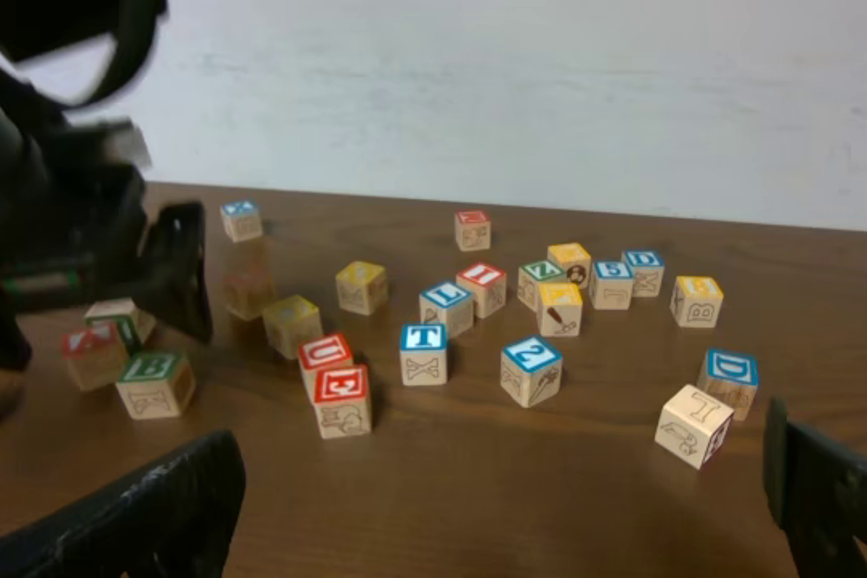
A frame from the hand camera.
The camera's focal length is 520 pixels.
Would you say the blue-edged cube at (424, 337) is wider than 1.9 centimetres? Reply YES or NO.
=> YES
